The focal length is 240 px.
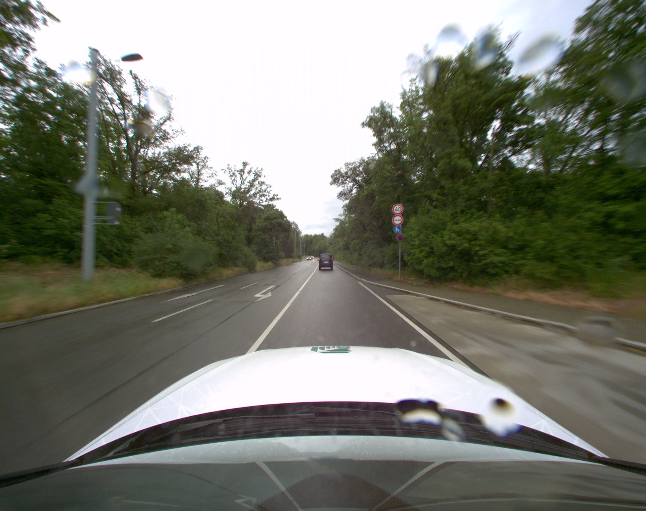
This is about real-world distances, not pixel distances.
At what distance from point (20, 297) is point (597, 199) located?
1805cm

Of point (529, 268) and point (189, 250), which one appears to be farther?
point (189, 250)

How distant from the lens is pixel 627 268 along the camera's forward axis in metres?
7.29

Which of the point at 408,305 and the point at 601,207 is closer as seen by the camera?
the point at 408,305

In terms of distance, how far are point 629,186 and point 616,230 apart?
146 cm

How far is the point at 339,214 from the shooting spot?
47.7 m

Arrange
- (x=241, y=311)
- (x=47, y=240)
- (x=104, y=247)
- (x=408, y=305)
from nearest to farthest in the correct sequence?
(x=241, y=311) < (x=408, y=305) < (x=47, y=240) < (x=104, y=247)

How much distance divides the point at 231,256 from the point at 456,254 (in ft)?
54.5

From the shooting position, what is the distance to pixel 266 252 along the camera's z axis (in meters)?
34.1

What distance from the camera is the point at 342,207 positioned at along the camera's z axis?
49.4 metres

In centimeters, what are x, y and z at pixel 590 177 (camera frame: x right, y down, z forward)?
(936, -267, 860)

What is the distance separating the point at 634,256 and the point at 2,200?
28172mm

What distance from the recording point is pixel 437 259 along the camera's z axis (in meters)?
11.1

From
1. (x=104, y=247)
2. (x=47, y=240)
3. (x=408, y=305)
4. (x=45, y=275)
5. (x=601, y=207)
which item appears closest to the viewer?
(x=408, y=305)

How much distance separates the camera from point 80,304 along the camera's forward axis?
7239 millimetres

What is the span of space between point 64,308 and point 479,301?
12099 mm

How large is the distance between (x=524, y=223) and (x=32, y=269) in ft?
78.3

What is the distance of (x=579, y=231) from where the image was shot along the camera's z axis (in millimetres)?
8016

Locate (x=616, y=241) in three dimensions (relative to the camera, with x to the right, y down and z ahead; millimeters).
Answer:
(8777, -374, 7349)

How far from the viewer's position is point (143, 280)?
11164mm

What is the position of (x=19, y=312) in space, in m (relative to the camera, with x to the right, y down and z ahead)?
(-7.37, 1.38, 5.79)

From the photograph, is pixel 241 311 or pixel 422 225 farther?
pixel 422 225

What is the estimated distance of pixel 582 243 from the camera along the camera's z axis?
764 centimetres
